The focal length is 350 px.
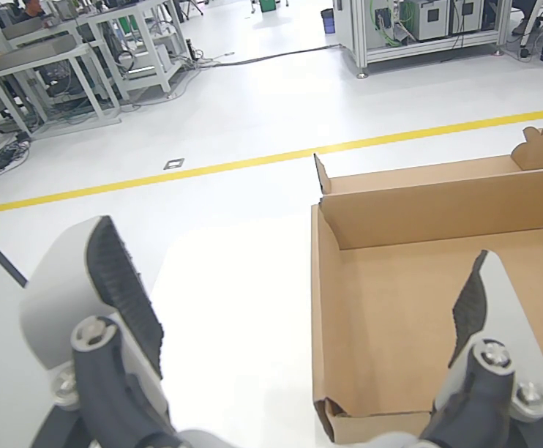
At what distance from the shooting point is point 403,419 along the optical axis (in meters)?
0.20

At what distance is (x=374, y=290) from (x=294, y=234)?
0.14m

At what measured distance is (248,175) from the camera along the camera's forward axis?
2.11 metres

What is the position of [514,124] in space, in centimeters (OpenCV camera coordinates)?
(140.5, -57.9, 192.0)

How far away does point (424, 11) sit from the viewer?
8.717 ft

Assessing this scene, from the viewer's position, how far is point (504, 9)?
2620 millimetres

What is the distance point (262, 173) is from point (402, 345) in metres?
1.85

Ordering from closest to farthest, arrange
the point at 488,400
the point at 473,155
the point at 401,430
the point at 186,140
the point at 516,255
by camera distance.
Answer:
1. the point at 488,400
2. the point at 401,430
3. the point at 516,255
4. the point at 473,155
5. the point at 186,140

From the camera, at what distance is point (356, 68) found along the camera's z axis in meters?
3.13

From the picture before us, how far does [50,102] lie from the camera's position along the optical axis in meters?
4.14

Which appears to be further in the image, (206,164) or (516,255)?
(206,164)

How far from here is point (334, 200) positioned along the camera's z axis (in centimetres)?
37.7

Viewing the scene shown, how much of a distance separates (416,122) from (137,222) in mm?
1791

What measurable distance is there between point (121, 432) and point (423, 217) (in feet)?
1.18

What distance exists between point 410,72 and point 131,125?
2.48 meters

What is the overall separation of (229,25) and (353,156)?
4.24m

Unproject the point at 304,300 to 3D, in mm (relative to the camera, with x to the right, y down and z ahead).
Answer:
(35, 80, 363)

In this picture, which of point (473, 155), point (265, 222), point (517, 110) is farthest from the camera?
point (517, 110)

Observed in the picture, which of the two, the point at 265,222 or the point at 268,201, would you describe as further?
the point at 268,201

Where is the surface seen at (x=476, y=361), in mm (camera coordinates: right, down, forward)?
(46, 31, 74)

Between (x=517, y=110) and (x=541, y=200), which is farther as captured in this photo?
(x=517, y=110)

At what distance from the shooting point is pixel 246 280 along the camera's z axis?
0.40 metres

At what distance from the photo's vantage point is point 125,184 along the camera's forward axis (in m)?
2.38
